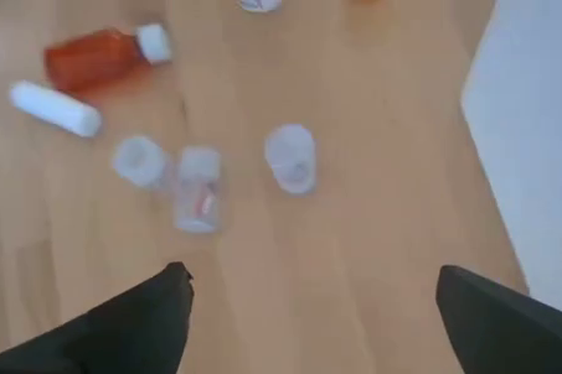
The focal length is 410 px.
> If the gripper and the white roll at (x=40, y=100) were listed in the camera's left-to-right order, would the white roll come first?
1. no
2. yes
2
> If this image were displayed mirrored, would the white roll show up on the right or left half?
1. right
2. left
1
